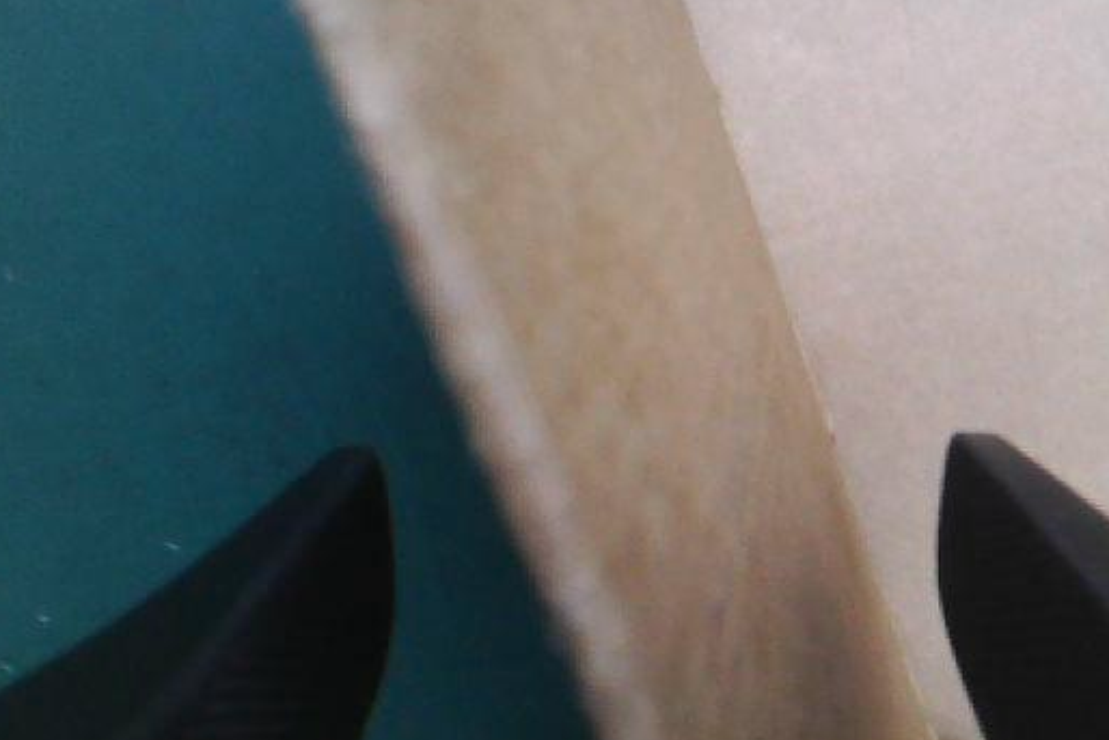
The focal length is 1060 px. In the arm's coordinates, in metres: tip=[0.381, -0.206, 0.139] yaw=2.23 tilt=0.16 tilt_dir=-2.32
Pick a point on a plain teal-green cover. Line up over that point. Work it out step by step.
Plain teal-green cover: pixel (197, 324)
Spot straight below the gripper: (672, 358)
Error right in the picture ~ -0.079 m
Error up in the picture ~ 0.007 m
Picture right, in the arm's axes = (cos(yaw), sin(yaw)) = (cos(2.23), sin(2.23)) = (-0.612, 0.790)
Picture up, in the arm's axes = (-sin(yaw), cos(yaw)) = (-0.790, -0.612)
Move = error right * picture right + error up * picture up = -0.079 * (-0.612, 0.790) + 0.007 * (-0.790, -0.612) = (0.043, -0.067) m
Goal = tip + move = (0.381, -0.206) + (0.043, -0.067) = (0.424, -0.273) m
Distance to move = sqrt(0.043**2 + (-0.067)**2) = 0.080 m
Lined up before moving (within 0.02 m)? 0.080 >= 0.02, so no
